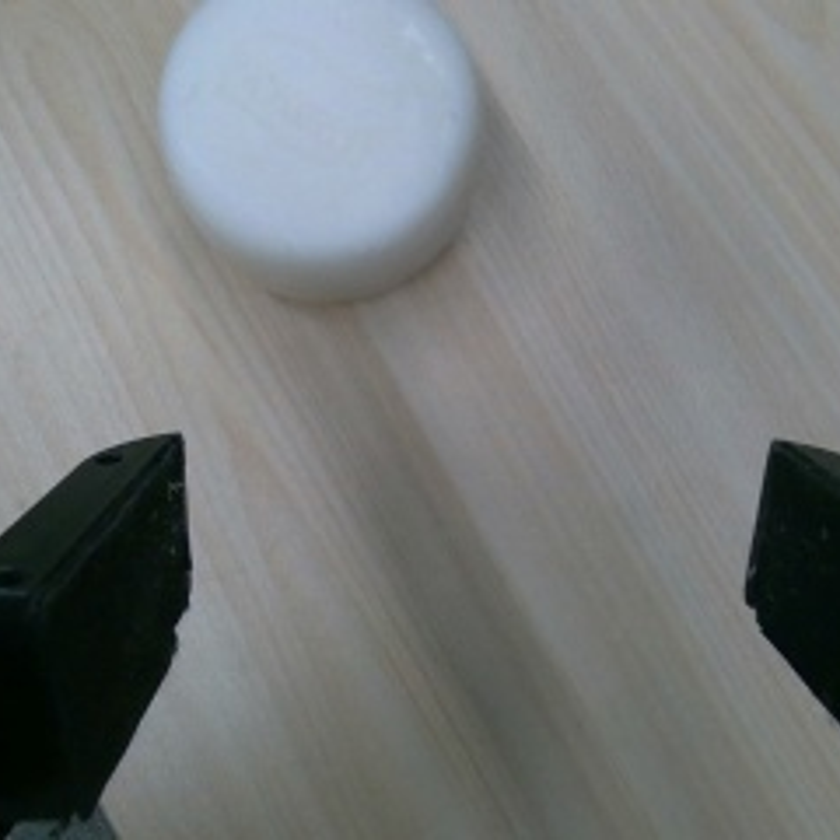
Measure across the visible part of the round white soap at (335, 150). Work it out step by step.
Actual size ≈ 6.1 cm
Edge pixels: (162, 150), (474, 150)
Size in pixels = 474 − 162 = 312 px
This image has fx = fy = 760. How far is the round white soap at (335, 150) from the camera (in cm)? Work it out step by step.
Distance from the camera = focal length × actual size / size in pixels = 760 × 6.1 / 312 = 14.9 cm
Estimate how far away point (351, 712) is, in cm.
17.5
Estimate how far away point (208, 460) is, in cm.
17.8
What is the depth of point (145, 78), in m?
0.182
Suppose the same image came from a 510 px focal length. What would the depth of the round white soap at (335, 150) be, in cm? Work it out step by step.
Distance from the camera = focal length × actual size / size in pixels = 510 × 6.1 / 312 = 10.0 cm
